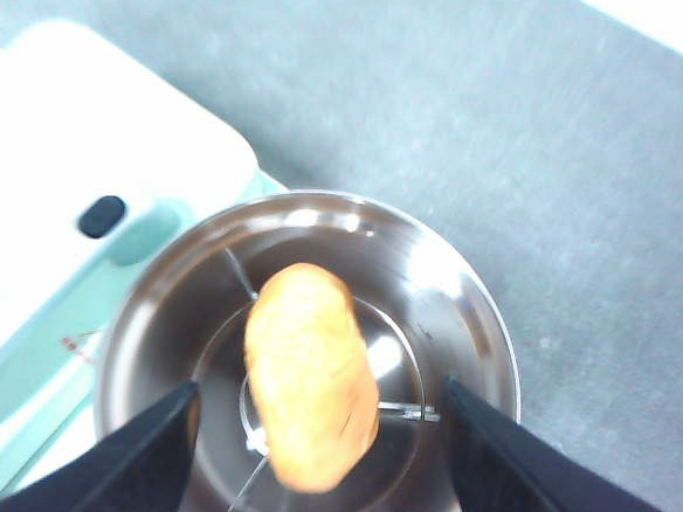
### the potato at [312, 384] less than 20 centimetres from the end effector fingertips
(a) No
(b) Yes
(b)

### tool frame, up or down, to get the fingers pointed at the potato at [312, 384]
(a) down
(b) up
(a)

